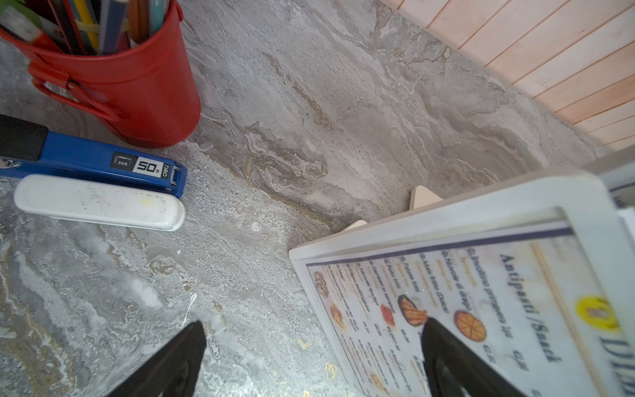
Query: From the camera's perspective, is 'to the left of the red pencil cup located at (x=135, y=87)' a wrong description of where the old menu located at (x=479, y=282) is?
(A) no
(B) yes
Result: (B) yes
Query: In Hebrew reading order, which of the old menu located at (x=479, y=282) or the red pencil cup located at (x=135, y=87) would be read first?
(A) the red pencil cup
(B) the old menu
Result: (B) the old menu
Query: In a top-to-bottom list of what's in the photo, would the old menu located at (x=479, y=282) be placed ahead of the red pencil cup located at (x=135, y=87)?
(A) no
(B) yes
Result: (A) no
